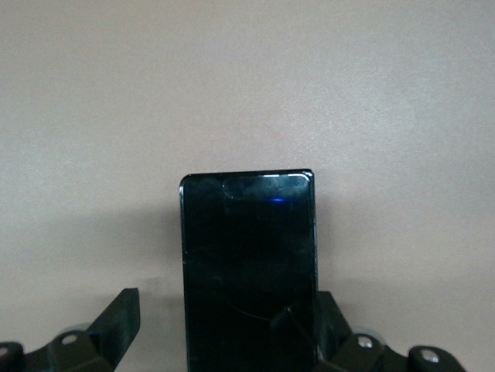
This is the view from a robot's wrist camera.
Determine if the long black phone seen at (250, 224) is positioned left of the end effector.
No.
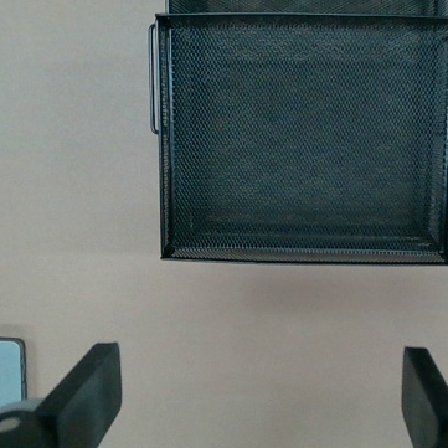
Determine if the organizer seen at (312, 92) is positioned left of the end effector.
No.
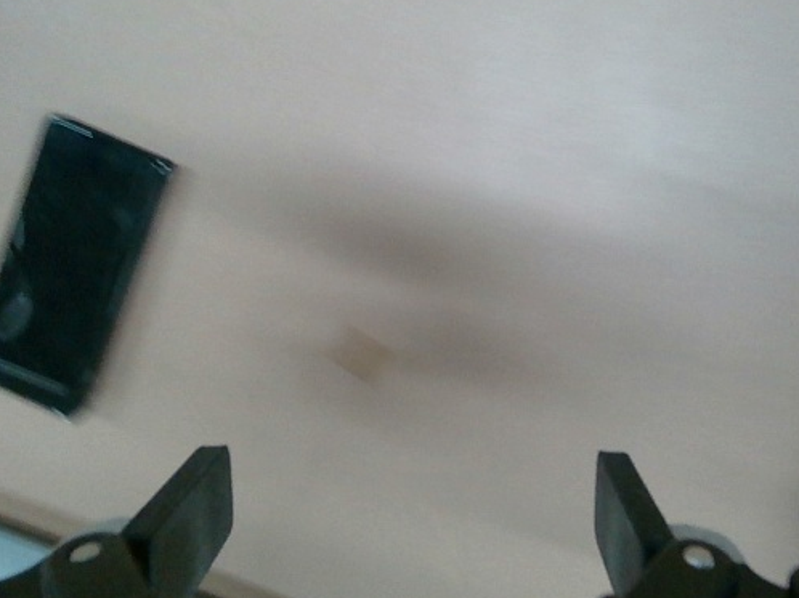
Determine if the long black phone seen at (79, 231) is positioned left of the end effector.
Yes.
